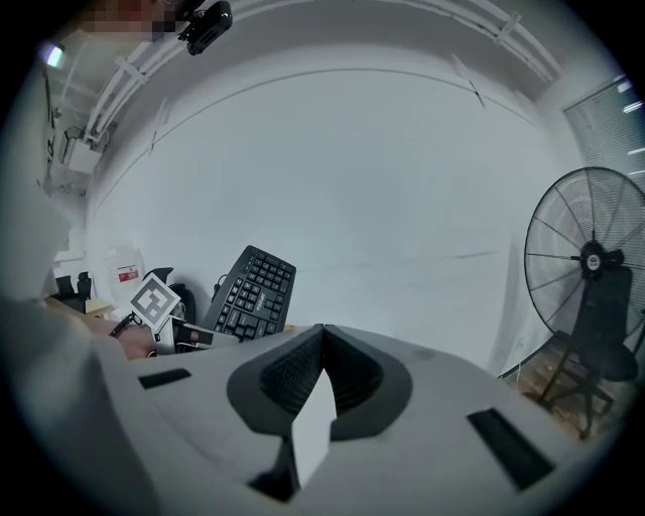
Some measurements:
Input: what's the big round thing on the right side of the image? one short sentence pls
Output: It's a large black fan with a wire guard.
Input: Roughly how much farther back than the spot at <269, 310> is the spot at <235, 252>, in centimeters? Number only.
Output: 35.0
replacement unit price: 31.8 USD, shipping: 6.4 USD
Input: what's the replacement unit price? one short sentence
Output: The replacement unit price is 31.8 USD.
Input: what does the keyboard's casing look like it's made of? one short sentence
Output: It looks like black plastic.
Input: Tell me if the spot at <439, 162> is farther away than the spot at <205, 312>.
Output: no
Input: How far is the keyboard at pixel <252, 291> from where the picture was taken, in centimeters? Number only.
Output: 29.9
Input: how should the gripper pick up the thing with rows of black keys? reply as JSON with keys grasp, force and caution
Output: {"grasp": "pinch across the narrow side, near the middle", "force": "light to moderate", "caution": "avoid pressing the keys or bending the case"}
